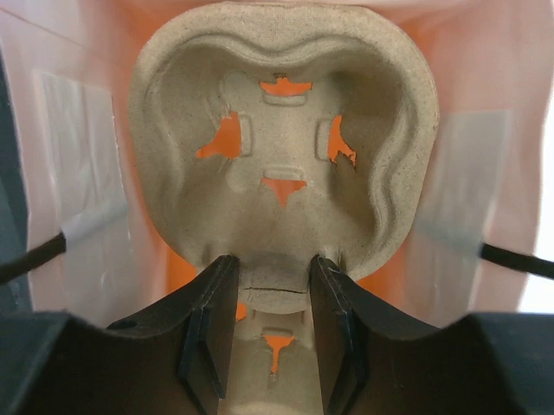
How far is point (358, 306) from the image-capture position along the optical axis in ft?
0.28

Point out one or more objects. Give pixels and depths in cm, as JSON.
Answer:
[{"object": "brown pulp cup carrier", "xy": [281, 173], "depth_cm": 16.4}]

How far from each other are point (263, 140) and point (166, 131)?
1.92 inches

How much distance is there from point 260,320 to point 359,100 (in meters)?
0.11

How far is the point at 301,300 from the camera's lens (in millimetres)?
147

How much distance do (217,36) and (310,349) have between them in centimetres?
14.4

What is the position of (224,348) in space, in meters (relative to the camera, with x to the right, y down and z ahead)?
(-0.016, 0.044, 0.106)

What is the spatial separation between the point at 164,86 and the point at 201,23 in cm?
2.7

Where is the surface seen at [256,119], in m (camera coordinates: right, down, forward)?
(-0.008, -0.040, 0.155)

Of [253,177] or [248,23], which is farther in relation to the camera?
[253,177]

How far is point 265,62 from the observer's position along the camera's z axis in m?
0.11

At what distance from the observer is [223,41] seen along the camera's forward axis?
4.13 inches

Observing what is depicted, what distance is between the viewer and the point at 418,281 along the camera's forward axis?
0.21 meters

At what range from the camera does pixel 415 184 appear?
11.8cm

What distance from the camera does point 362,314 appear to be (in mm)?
81

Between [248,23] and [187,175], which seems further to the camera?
[187,175]

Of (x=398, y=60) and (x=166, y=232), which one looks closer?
(x=398, y=60)

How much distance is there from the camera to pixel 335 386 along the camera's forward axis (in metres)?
0.09
